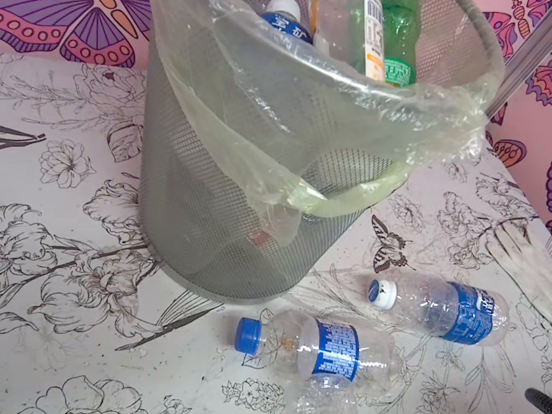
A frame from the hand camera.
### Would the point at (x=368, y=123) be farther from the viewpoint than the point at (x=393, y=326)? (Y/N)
N

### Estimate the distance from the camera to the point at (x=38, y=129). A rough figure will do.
49 cm

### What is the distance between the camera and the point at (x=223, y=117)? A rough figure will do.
26 cm

